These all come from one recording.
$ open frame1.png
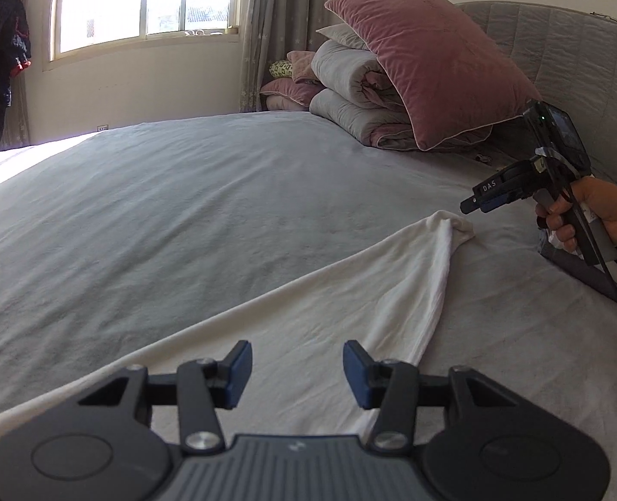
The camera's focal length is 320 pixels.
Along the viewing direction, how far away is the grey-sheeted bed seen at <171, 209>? 42.1 centimeters
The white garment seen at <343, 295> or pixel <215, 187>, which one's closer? the white garment seen at <343, 295>
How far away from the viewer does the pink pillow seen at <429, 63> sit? 64.5 centimeters
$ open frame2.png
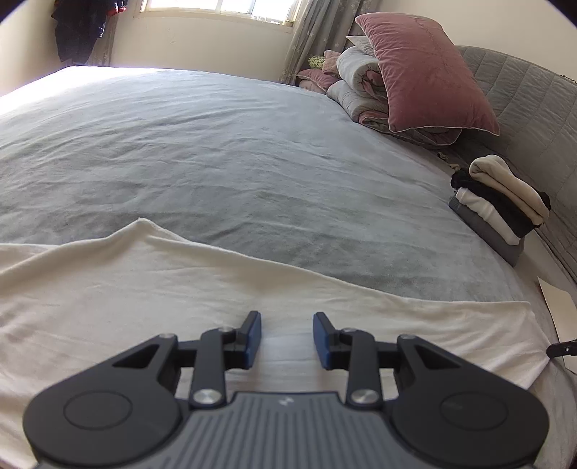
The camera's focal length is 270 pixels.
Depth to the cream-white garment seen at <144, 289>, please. 15.4 centimeters
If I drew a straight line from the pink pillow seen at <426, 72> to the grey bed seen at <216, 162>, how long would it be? 77.3 centimeters
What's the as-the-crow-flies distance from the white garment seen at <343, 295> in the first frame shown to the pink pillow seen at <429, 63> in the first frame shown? 66.3 centimeters
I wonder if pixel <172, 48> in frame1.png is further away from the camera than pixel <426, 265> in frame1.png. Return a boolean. true
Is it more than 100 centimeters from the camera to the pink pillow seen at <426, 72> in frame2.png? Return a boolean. false
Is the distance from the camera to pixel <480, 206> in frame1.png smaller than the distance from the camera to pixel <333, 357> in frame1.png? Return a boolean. false
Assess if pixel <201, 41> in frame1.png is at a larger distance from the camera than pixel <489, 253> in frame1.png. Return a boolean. true
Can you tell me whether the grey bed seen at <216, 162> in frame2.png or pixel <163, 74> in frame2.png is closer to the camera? the grey bed seen at <216, 162> in frame2.png
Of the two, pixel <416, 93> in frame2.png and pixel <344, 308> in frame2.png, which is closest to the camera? pixel <344, 308> in frame2.png
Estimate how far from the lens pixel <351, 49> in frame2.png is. 104.0 centimeters
